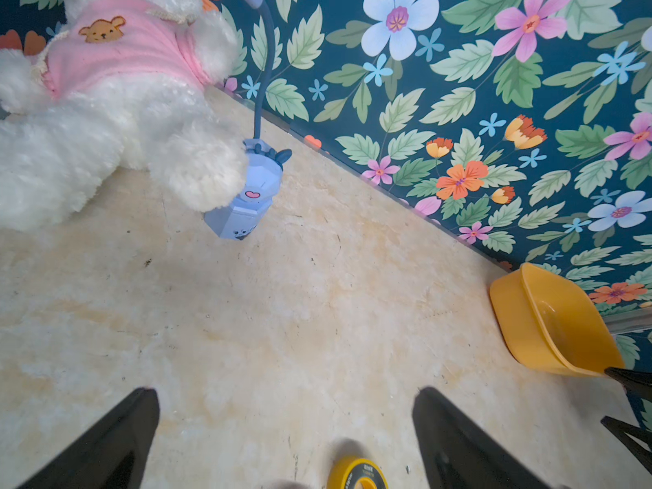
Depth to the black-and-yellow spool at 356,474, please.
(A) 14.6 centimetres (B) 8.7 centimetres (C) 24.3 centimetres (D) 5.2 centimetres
C

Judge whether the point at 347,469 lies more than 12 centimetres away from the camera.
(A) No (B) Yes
B

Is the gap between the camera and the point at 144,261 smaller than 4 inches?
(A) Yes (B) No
B

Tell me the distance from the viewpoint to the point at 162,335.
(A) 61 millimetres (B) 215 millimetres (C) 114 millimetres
B

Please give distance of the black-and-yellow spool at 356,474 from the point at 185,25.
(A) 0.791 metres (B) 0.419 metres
B

